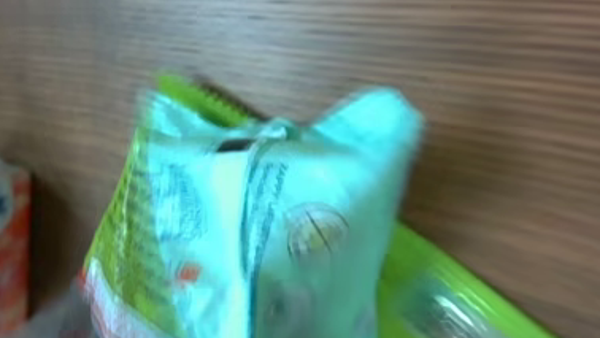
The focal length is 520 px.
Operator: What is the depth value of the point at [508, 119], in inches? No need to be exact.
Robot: 5
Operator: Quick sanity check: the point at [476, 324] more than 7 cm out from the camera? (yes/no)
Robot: yes
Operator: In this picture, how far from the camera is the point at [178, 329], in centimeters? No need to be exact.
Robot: 15
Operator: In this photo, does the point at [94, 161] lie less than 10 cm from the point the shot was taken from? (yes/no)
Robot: no
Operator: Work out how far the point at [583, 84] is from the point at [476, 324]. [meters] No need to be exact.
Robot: 0.06
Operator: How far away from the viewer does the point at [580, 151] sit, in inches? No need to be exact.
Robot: 5
